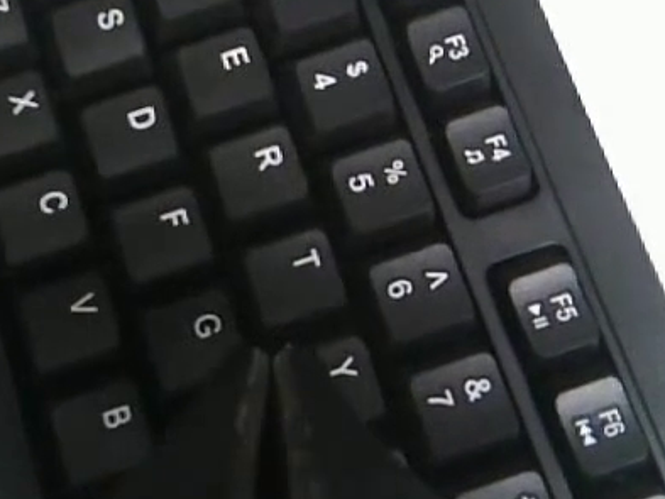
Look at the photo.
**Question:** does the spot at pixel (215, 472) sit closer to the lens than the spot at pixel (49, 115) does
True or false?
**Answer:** true

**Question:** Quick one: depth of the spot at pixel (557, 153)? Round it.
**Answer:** 14cm

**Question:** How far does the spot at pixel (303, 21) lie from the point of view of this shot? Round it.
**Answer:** 14cm

